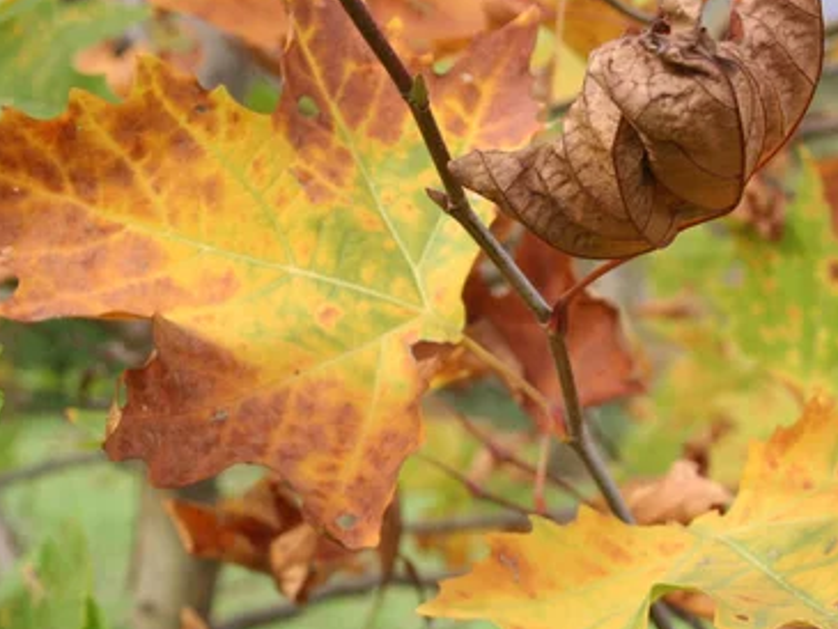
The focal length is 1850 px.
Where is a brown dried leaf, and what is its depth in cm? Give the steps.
Location: (274, 538)
Edges: (173, 519), (391, 558)
Size in pixels = sqrt((391 - 173)^2 + (558 - 519)^2) = 221 px
True size: about 7.3 cm
Distance = focal length * true size / size in pixels = 1850 * 7.3 / 221 = 61.1 cm
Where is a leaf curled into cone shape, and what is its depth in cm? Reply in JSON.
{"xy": [751, 561], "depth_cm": 47.0}
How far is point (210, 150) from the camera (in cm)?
48.5
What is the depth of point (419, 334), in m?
0.492
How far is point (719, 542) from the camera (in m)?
0.483
